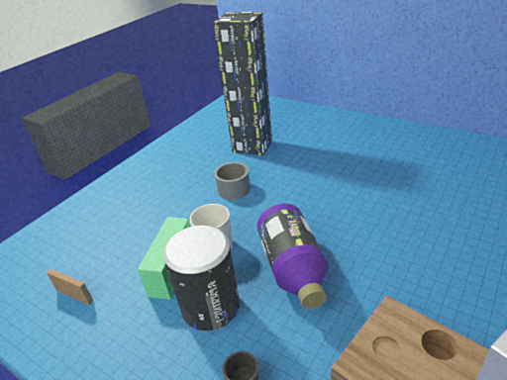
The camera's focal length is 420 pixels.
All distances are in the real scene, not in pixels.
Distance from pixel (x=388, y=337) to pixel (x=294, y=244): 5.8 inches
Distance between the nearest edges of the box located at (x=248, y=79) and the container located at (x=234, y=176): 3.4 inches
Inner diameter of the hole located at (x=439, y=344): 1.4 inches
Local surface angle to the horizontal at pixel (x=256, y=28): 89 deg
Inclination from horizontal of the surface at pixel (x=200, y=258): 0 deg
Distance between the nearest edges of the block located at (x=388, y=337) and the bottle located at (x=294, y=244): 2.1 inches
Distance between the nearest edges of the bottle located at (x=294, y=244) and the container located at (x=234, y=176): 4.7 inches
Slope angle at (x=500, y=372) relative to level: 90 deg
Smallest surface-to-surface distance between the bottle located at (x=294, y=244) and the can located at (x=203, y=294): 1.9 inches
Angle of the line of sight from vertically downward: 54 deg
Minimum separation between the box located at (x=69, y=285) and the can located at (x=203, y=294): 4.9 inches
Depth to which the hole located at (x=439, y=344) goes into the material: 1.0 inches
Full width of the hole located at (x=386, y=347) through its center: 1.1 inches
